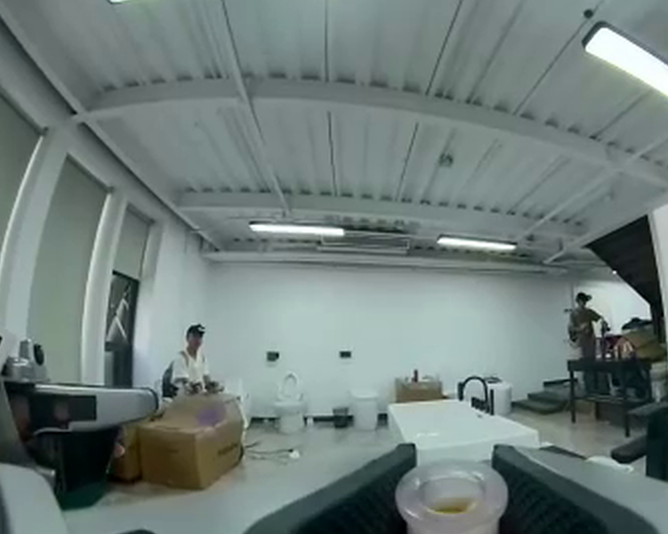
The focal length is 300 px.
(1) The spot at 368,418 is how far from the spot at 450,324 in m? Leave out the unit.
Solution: 2.18
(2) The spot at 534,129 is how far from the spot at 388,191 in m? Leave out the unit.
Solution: 1.95
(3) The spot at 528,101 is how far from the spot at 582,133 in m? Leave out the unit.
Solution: 0.72
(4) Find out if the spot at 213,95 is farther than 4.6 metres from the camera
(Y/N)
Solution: N
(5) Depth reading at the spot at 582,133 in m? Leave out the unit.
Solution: 2.07
